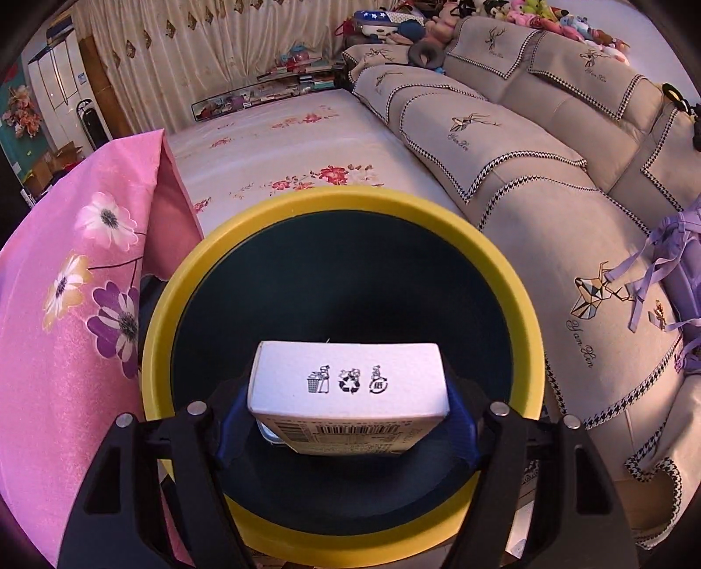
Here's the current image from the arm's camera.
[request] Check the photo: how much farther is the spot at pixel (530, 96) than the round yellow-rimmed trash bin at pixel (507, 287)? Give it in mm.
[reply] Roughly 647 mm.
[request] Say whether the spot at pixel (135, 359) sits closer to the lens than the spot at pixel (474, 112) does.
[reply] Yes.
[request] How distant is the round yellow-rimmed trash bin at pixel (507, 287) from the spot at pixel (233, 124)? Give it in mm.
[reply] Roughly 2002 mm.
[request] Is the spot at pixel (251, 189) less than 2000 mm from the camera?
[reply] Yes.
[request] Is the spot at pixel (493, 392) more distant from the camera than 200 mm?
[reply] No.
[request] Need depth of the spot at pixel (233, 124) from the camera. Give it in mm.
[reply] Roughly 1516 mm.
